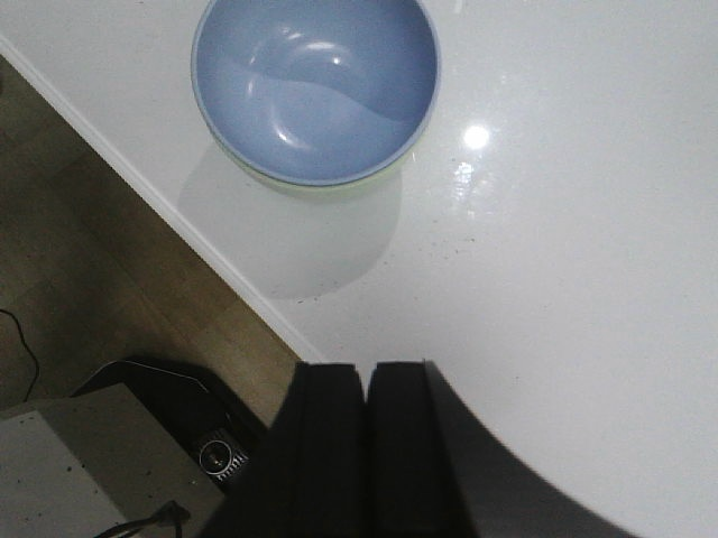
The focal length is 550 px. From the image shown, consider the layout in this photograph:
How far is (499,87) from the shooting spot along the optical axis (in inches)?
15.30

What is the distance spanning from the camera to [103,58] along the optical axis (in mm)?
391

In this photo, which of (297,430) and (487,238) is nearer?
(297,430)

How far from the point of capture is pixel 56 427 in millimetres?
712

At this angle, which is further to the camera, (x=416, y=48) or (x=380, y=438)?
(x=416, y=48)

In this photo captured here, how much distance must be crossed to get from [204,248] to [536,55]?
10.57 inches

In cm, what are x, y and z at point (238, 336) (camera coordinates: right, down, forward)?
(-22.0, 15.2, 104.0)

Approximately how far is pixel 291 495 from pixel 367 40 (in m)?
0.322

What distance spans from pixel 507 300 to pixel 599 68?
0.188m

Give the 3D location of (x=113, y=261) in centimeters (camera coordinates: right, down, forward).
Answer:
(-47.1, 1.1, 108.5)

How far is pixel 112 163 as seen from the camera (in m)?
0.367

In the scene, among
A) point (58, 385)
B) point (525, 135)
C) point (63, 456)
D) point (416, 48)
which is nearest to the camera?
point (416, 48)

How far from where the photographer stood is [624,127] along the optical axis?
1.244 feet

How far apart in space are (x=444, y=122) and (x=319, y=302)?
0.497 ft

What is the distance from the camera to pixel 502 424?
0.316 m

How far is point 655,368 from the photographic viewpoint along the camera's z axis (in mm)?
327

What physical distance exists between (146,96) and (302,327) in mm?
195

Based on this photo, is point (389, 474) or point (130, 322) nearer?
point (389, 474)

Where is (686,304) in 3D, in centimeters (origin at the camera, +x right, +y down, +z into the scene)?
(20.1, 2.9, 33.9)

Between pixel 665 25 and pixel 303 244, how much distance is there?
0.313m

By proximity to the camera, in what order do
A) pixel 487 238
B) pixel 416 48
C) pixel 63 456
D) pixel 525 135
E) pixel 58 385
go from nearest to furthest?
1. pixel 416 48
2. pixel 487 238
3. pixel 525 135
4. pixel 63 456
5. pixel 58 385

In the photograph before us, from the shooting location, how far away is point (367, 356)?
327 millimetres

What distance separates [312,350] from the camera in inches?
12.93
